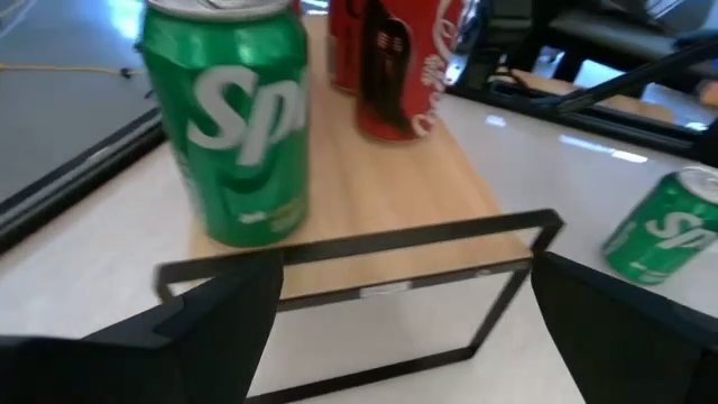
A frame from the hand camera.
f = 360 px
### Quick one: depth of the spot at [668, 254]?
Approx. 0.342 m.

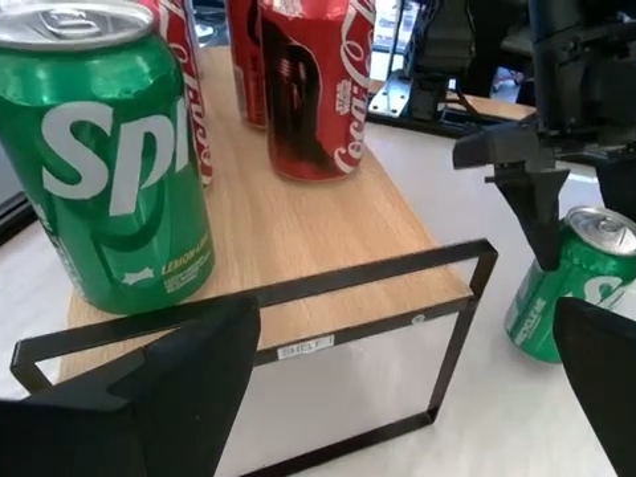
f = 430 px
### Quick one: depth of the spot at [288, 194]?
Approx. 0.285 m.

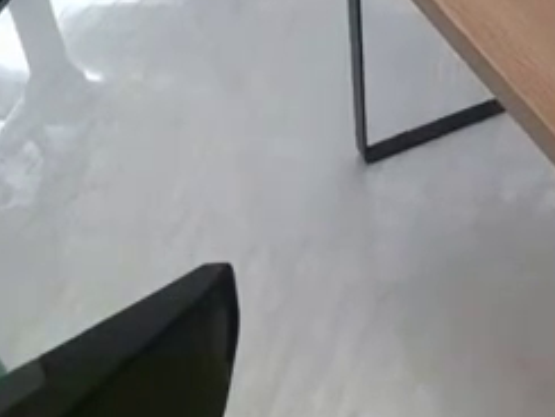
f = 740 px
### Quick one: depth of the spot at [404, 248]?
Approx. 0.363 m.

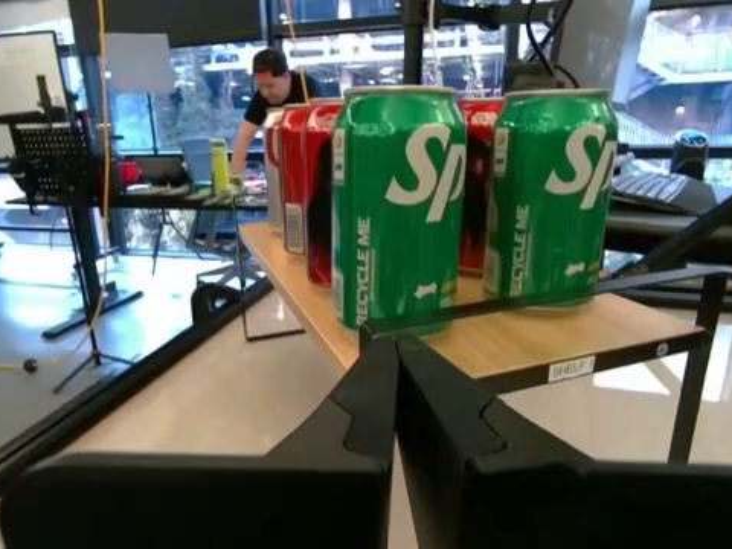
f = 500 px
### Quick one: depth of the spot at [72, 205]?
Approx. 2.284 m.

